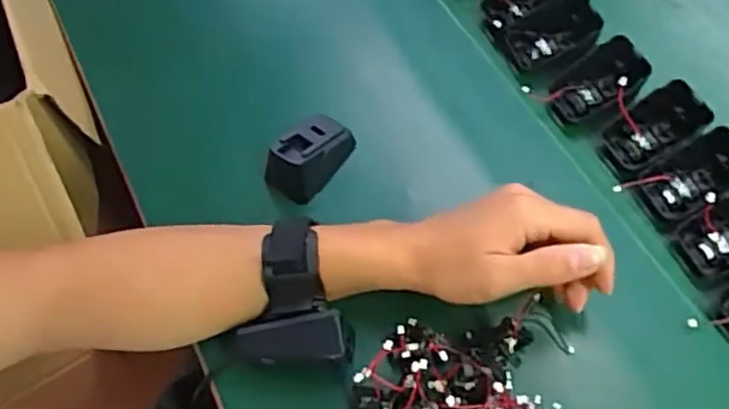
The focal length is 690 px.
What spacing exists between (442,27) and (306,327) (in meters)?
0.32

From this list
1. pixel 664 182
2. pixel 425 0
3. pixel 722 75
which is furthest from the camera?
pixel 722 75

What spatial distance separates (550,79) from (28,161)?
1.313 feet

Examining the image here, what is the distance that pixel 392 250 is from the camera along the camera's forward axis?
41.6 cm

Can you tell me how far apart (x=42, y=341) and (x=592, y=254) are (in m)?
0.34

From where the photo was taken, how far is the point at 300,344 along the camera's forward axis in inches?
16.54

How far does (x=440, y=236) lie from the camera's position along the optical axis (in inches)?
16.16

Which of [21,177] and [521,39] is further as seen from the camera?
[521,39]

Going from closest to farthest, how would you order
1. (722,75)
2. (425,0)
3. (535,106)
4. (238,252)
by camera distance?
1. (238,252)
2. (535,106)
3. (425,0)
4. (722,75)

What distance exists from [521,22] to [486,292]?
0.27m

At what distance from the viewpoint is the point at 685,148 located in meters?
0.48

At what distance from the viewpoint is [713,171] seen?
483mm

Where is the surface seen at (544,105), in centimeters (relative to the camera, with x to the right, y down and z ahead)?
(14.1, -7.8, 54.0)

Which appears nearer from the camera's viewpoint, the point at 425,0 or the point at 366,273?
the point at 366,273

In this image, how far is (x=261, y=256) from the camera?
1.408 feet

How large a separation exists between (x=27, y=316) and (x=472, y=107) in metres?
0.39

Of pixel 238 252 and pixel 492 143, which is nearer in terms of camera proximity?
pixel 238 252

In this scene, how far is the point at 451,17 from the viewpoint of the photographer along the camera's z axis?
601 mm

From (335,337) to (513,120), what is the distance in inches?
10.20

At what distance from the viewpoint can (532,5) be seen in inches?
22.46

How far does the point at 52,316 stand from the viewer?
1.360 feet

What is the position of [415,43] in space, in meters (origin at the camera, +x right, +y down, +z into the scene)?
(0.048, -0.150, 0.644)

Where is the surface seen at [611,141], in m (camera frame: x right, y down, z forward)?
(0.186, -0.047, 0.517)
